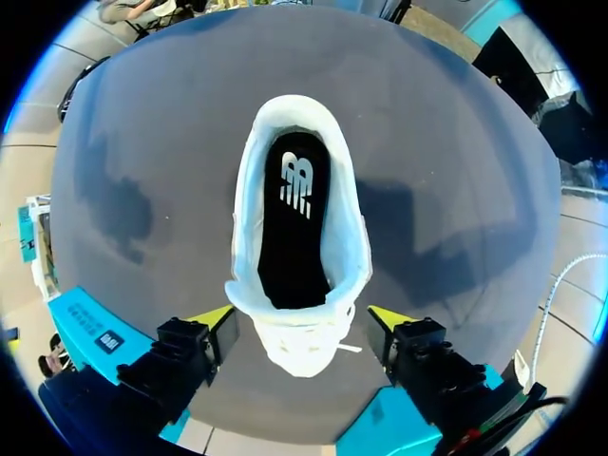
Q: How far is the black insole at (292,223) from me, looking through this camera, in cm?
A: 18.4 cm
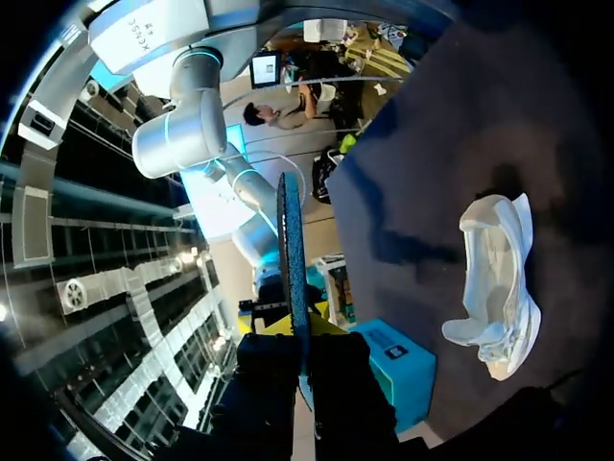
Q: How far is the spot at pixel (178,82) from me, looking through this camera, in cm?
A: 26.1 cm
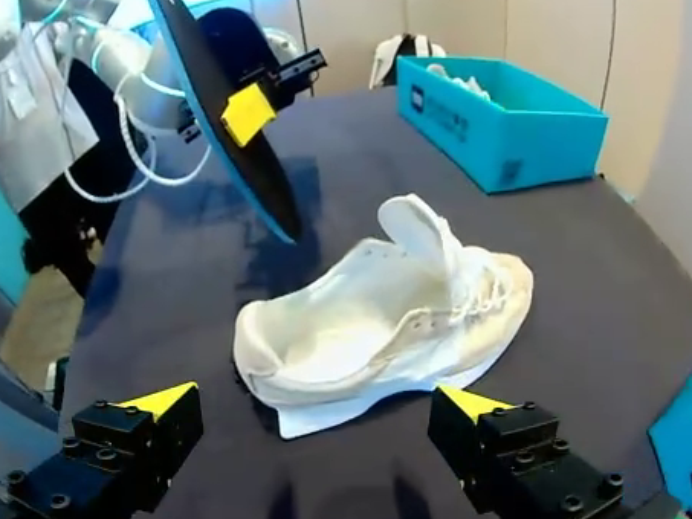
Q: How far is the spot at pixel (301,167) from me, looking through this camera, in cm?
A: 55.2 cm
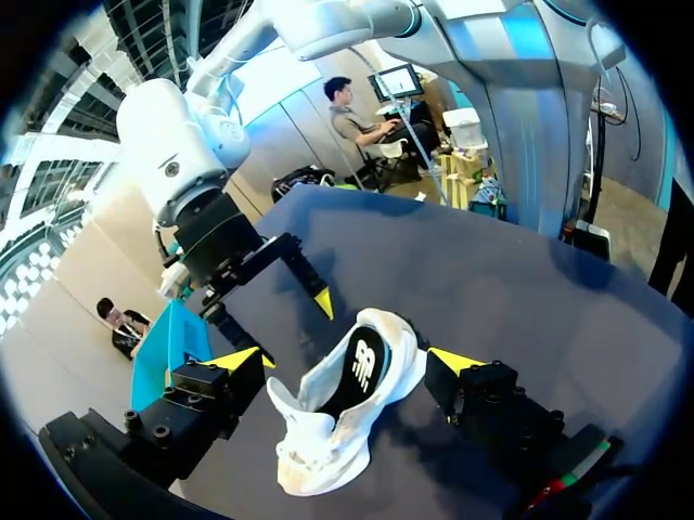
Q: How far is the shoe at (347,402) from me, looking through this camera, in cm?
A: 24.1 cm
